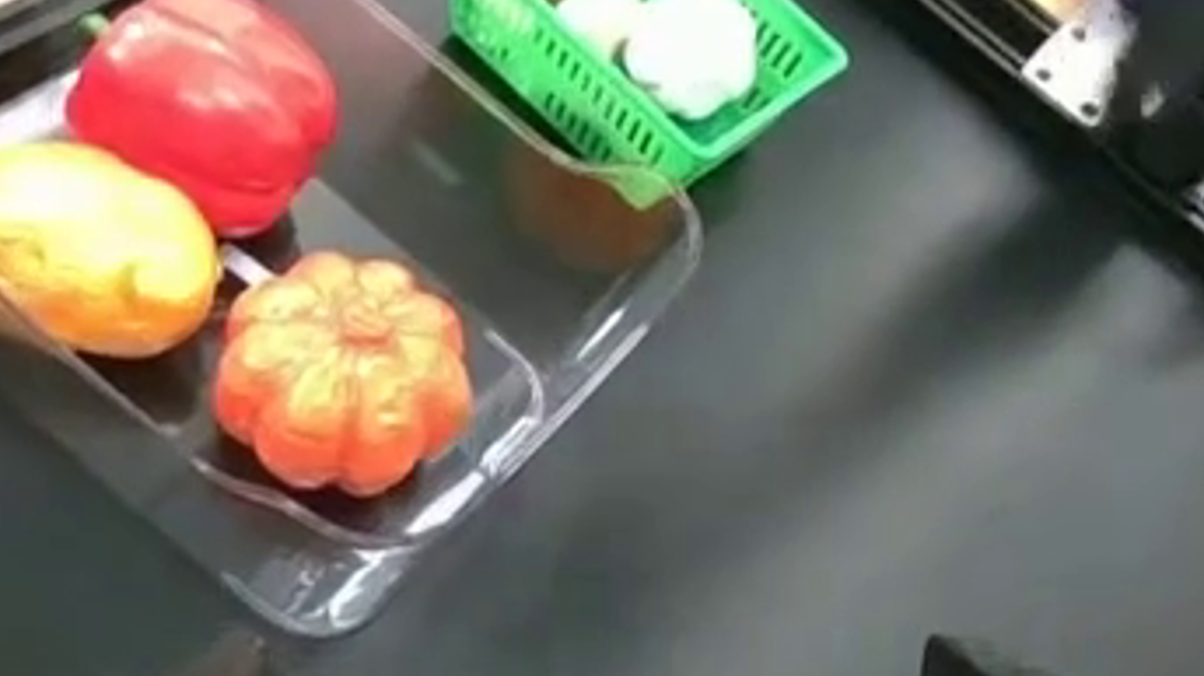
the depth at the orange pumpkin? Answer in cm. Round it. 34 cm
How much is the width of the orange pumpkin? Answer in cm. Round it. 8 cm
What's the range from the camera to the yellow-orange fruit? Answer in cm. Round it. 34 cm
Could you tell me how far apart the red pepper at (208, 99) and the orange pumpkin at (341, 369) really are? Answer in cm. Round it. 10 cm
